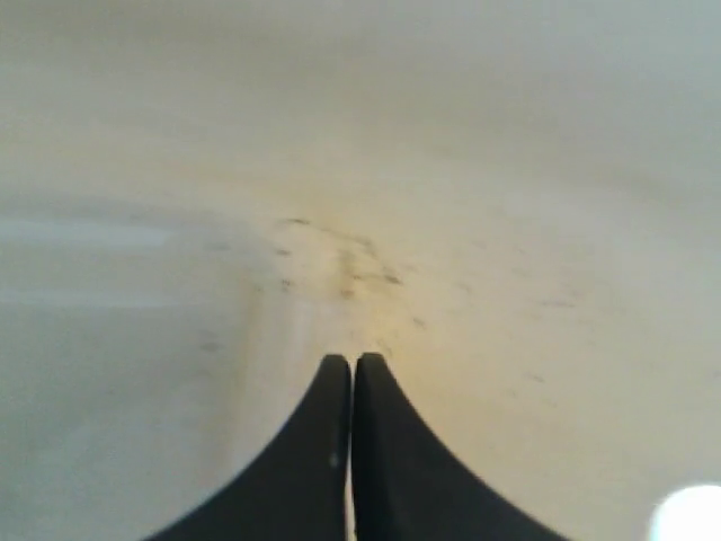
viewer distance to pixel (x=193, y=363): 13.2 cm.
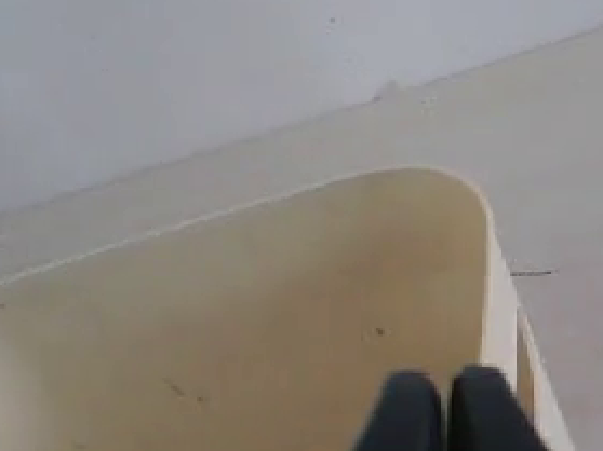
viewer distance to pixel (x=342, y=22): 68.4 cm.
